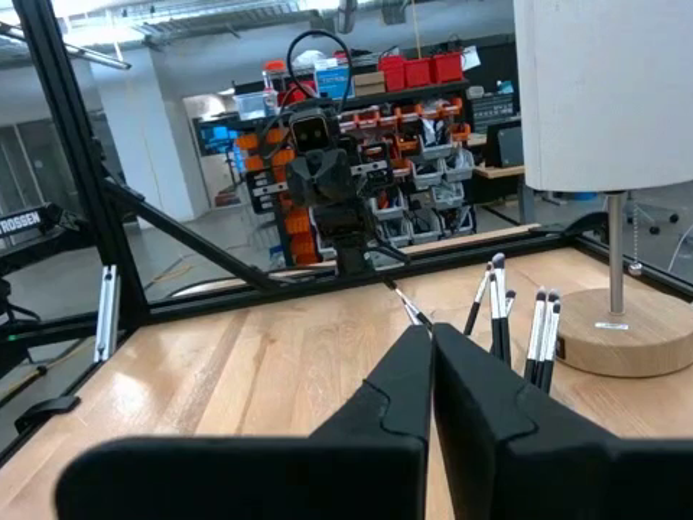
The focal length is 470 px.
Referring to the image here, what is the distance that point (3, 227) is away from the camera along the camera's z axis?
2.479 feet

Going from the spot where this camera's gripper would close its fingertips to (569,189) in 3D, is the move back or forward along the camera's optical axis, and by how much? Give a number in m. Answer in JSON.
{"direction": "forward", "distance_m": 0.257}

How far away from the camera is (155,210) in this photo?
2.372ft

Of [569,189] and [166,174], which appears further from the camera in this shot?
[166,174]

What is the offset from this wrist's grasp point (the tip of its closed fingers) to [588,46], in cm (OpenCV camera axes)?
(15.8, -17.5, 21.8)

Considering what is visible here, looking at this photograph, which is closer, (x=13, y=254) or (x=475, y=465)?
(x=475, y=465)

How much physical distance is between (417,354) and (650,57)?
1.132 ft

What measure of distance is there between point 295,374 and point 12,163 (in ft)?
15.182

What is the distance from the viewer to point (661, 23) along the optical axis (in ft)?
1.004

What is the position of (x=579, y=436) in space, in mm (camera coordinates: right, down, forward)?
(28, 22, 54)

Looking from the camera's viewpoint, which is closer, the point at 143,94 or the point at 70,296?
the point at 70,296

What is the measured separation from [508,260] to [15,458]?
0.664 meters

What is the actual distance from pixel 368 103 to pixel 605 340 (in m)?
1.843

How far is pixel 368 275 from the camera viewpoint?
0.747m

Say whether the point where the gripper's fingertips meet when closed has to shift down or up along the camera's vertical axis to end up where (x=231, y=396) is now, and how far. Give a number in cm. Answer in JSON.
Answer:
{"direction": "down", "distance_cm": 12.5}

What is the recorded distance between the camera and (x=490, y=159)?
7.242ft

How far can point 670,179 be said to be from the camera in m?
0.330

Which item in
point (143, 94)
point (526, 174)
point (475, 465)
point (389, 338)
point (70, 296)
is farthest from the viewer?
point (143, 94)

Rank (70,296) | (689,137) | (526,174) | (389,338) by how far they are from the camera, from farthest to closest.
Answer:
(70,296)
(389,338)
(526,174)
(689,137)

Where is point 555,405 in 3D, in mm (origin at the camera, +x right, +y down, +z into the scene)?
(30, 21, 64)

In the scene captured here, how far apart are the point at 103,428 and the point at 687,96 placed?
0.598m

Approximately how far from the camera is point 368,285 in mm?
749

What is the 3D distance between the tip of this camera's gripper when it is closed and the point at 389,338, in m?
0.455

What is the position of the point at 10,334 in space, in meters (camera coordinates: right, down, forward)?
(-0.528, 0.118, 0.768)

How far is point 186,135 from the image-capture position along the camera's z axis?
4.651 meters

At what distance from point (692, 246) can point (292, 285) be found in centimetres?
278.6

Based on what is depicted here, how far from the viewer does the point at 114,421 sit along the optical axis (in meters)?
0.500
